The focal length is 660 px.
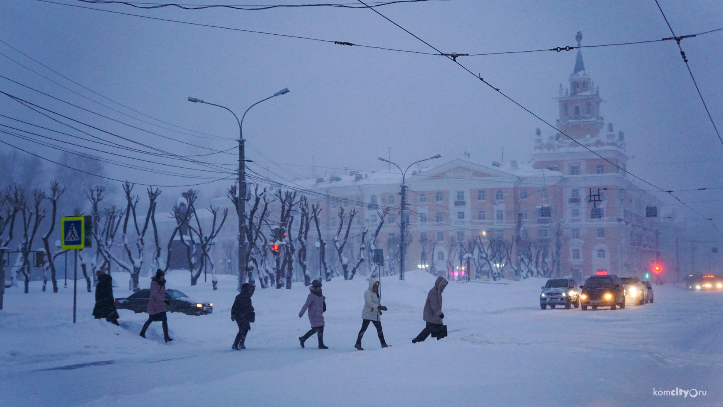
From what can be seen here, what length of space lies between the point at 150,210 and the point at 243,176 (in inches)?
736

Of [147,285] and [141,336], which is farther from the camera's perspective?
[147,285]

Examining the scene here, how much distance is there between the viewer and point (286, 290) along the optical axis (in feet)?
117

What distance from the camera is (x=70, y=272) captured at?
219ft

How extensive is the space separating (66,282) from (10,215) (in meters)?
5.64

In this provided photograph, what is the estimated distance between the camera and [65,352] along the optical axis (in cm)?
1300

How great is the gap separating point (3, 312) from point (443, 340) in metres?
11.9

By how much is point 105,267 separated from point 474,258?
125 feet

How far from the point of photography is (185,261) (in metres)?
47.6

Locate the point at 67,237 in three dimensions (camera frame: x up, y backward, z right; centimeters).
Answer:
(-83, -1606, -719)

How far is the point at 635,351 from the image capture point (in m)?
11.8

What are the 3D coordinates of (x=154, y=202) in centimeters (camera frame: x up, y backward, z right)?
(8, -4166, -1317)

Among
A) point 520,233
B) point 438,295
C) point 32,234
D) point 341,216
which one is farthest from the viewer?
point 520,233

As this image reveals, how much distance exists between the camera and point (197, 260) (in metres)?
55.2

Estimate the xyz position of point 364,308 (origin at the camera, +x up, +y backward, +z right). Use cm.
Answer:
(-224, -1394, 6)

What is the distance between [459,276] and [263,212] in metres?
37.1

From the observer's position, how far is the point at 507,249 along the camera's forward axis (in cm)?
7056

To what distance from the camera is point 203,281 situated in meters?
57.0

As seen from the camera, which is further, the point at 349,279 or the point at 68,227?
the point at 349,279

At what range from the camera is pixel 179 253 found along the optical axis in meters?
47.1

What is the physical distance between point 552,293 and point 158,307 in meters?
22.2

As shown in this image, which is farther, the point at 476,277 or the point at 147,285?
the point at 476,277

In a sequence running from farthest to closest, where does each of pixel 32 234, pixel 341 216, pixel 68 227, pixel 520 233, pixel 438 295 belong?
pixel 520 233 > pixel 341 216 > pixel 32 234 > pixel 68 227 > pixel 438 295
